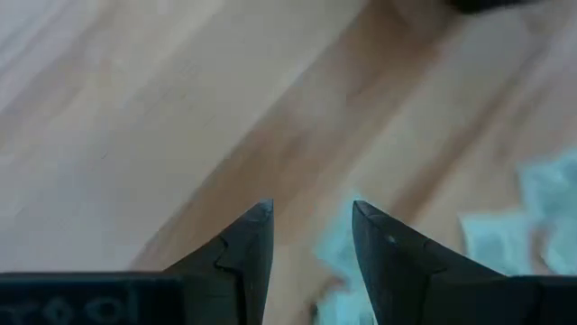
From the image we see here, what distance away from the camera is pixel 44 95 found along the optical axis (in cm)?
11.0

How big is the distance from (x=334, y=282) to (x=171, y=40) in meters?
0.128

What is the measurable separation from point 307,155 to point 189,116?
0.054 metres

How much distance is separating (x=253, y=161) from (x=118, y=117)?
0.056 m

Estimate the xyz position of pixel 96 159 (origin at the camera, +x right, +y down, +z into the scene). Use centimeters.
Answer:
(-7.7, -0.2, 11.4)

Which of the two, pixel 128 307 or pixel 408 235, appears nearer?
pixel 128 307

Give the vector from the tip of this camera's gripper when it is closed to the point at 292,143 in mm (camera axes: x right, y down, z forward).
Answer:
(-9, -29, 22)

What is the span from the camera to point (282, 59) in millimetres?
129

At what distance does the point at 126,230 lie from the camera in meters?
0.117

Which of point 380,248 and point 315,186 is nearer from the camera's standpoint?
point 380,248

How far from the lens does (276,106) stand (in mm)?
129

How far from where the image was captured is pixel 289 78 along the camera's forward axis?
130 mm

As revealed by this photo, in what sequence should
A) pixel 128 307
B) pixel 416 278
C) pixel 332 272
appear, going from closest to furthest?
pixel 128 307 < pixel 416 278 < pixel 332 272

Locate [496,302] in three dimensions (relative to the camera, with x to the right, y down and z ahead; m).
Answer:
(0.033, 0.022, 0.047)

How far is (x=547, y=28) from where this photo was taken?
0.531ft

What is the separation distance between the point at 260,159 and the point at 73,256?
0.083m

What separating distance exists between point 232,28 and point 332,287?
125mm

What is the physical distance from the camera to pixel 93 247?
0.376 ft

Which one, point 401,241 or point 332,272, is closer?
point 401,241

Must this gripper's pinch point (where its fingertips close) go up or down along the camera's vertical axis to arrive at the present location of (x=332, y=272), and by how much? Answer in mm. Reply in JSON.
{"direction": "down", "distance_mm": 31}

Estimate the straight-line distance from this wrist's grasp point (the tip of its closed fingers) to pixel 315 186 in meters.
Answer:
0.026

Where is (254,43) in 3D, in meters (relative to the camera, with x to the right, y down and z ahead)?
(-0.016, -0.053, 0.126)

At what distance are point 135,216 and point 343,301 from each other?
10.0 cm

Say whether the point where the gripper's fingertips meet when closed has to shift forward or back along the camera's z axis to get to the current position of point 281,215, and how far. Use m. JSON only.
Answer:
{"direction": "forward", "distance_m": 0.022}

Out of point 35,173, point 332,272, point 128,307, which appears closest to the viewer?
point 128,307

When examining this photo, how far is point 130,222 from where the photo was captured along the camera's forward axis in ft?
0.385

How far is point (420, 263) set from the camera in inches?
2.69
